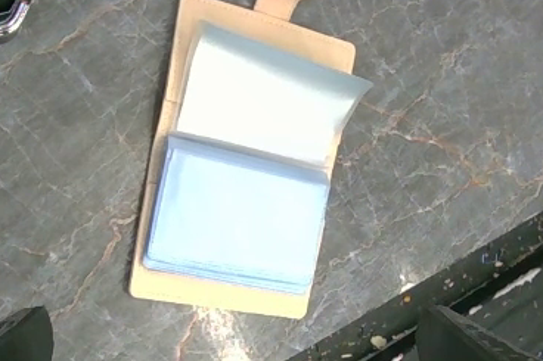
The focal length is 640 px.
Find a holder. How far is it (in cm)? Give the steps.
Pixel: (214, 298)
Endpoints: (156, 126), (336, 160)
Size in the image = sqrt((336 - 156)^2 + (160 - 126)^2) = 183 px
Actual size ≈ 10.3 cm
Distance = focal length * actual size / size in the image = 640 * 10.3 / 183 = 36.0 cm
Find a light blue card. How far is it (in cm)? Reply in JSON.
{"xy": [238, 214], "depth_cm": 33.4}
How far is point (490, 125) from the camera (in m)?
0.412
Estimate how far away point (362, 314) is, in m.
0.386
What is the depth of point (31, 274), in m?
0.307
